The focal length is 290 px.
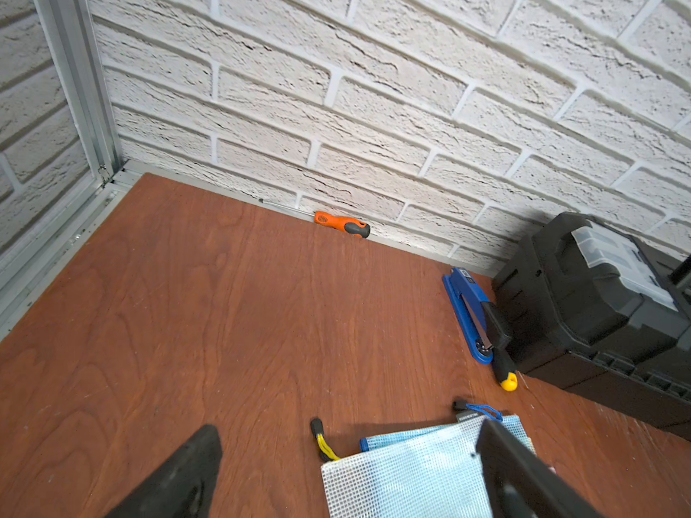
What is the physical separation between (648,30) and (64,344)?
71.3 cm

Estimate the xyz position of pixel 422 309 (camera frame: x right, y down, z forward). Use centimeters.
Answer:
(12.4, 7.7, 46.1)

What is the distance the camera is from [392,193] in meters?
0.50

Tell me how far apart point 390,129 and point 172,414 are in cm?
41.9

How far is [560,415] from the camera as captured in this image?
422mm

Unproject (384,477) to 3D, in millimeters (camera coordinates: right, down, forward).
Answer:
(40, 207, 291)

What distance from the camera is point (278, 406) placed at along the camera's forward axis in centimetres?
31.1

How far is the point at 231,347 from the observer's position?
33.3 centimetres

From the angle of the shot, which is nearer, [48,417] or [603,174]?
[48,417]

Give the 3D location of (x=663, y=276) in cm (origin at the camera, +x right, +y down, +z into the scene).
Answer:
(44.5, 2.3, 39.1)

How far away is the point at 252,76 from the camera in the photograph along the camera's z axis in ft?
1.28

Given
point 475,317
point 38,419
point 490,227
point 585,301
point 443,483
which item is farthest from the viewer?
point 490,227

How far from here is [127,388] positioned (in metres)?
0.28

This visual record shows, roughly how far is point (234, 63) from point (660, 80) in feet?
1.81

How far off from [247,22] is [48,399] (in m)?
0.41

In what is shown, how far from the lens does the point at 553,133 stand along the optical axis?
426 millimetres

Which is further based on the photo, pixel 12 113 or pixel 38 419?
pixel 12 113

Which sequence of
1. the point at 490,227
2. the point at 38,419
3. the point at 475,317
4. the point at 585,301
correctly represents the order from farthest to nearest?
1. the point at 490,227
2. the point at 475,317
3. the point at 585,301
4. the point at 38,419

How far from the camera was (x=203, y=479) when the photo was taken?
3.26 inches

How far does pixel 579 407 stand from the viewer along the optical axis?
442 mm

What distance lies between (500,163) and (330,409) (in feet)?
1.39

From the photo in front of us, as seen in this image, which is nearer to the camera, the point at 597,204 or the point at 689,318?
the point at 689,318

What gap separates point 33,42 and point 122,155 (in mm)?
163
